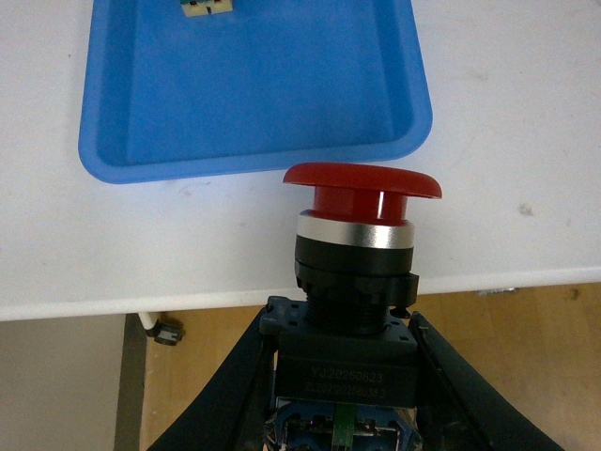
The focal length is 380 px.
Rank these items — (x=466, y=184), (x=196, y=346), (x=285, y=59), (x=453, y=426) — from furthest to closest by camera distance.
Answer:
(x=196, y=346)
(x=285, y=59)
(x=466, y=184)
(x=453, y=426)

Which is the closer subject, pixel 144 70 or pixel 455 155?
pixel 455 155

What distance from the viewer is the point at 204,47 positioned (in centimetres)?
33.9

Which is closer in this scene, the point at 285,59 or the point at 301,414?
the point at 301,414

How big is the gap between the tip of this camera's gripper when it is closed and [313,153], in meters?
0.187

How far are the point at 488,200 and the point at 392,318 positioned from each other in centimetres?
23.0

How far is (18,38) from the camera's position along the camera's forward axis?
360 millimetres

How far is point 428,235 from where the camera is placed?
28.0cm

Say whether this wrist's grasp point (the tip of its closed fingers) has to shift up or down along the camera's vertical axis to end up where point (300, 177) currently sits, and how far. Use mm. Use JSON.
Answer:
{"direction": "up", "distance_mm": 34}

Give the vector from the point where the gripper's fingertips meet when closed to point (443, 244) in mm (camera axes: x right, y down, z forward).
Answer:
(98, -11, 176)

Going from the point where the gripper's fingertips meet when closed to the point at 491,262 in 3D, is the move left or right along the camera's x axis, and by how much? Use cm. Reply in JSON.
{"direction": "right", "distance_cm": 13.1}

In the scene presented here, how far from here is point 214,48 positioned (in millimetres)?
337

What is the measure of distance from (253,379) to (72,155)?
32.6cm

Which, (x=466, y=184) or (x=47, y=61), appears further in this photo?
(x=47, y=61)

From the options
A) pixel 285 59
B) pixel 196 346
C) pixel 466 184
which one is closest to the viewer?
pixel 466 184

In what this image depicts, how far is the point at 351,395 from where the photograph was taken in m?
0.080

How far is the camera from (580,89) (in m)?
0.304

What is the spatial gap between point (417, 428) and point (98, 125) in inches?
11.73

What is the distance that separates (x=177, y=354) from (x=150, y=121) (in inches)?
34.60

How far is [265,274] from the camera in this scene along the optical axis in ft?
0.919

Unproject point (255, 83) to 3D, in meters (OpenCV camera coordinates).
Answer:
(-0.038, -0.128, 0.323)

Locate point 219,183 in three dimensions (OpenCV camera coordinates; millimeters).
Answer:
(-65, -38, 303)

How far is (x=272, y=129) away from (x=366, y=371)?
25.9cm

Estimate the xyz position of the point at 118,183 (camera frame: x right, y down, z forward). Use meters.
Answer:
(-0.138, -0.036, 0.283)

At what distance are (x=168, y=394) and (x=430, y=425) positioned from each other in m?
1.100

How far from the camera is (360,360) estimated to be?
0.264 ft

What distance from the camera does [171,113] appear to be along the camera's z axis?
1.062ft
